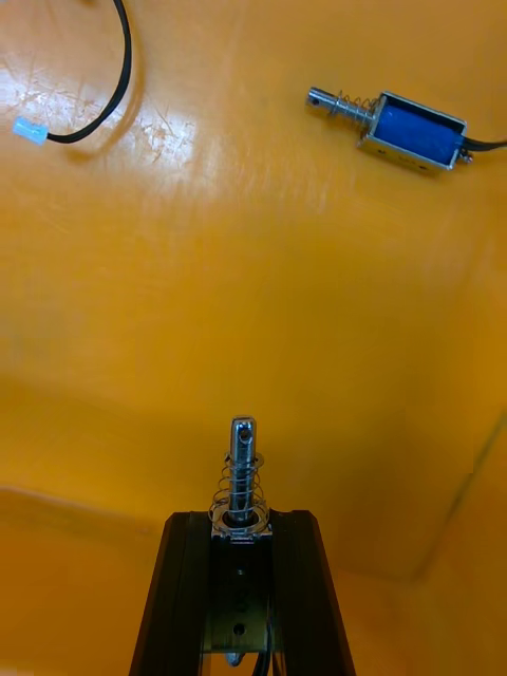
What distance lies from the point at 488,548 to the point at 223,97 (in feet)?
0.656

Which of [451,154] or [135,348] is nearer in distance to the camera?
[451,154]

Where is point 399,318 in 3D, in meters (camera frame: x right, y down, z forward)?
(0.061, -0.004, 0.162)

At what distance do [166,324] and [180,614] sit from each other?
4.09 inches

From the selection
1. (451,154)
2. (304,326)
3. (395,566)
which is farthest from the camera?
(395,566)

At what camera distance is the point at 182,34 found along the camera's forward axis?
134 mm

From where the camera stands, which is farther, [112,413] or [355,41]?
[112,413]

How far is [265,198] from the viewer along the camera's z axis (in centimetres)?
14.9

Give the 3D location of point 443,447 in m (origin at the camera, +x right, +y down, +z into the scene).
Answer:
(0.086, 0.052, 0.179)

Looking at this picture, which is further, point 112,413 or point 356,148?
point 112,413

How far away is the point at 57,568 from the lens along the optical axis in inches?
6.19

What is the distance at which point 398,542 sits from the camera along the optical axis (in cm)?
19.2

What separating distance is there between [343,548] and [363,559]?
12 mm

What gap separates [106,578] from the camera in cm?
15.9

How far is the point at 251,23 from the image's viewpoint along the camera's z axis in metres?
0.134

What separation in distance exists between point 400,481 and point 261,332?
0.093 meters

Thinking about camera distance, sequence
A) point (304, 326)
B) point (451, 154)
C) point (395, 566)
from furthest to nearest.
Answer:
point (395, 566)
point (304, 326)
point (451, 154)

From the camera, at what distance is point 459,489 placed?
18.5cm

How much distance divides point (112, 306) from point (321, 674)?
0.129m

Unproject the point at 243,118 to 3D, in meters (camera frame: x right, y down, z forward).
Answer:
(0.000, -0.072, 0.141)

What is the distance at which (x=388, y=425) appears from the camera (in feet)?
0.574

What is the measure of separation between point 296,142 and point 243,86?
0.025 meters

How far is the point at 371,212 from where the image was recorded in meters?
0.151
